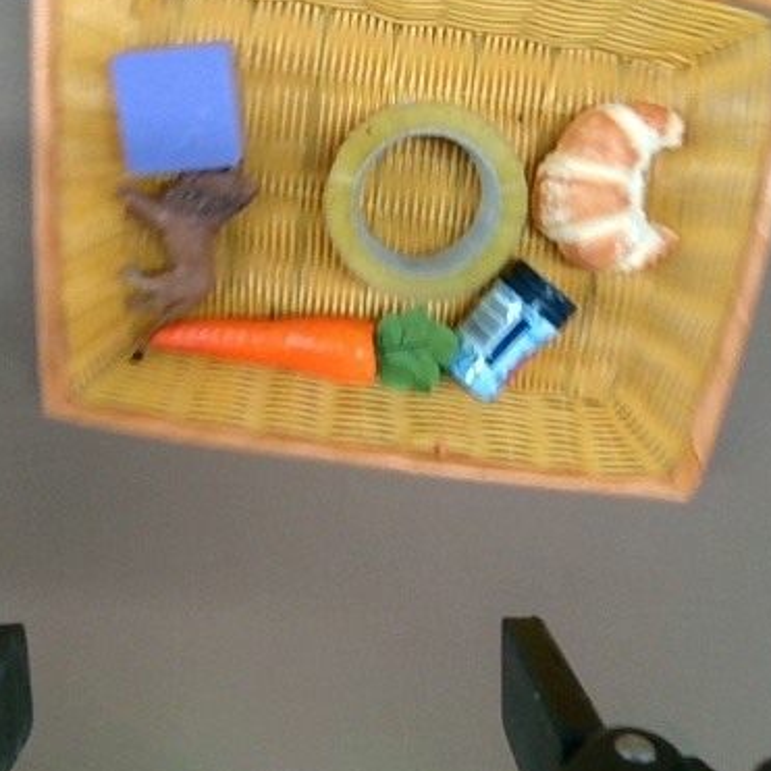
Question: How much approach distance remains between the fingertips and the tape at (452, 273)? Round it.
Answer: 30 centimeters

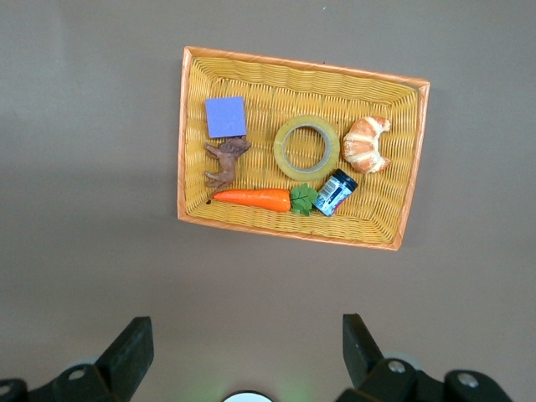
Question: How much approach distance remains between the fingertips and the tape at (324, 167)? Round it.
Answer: 40 centimeters

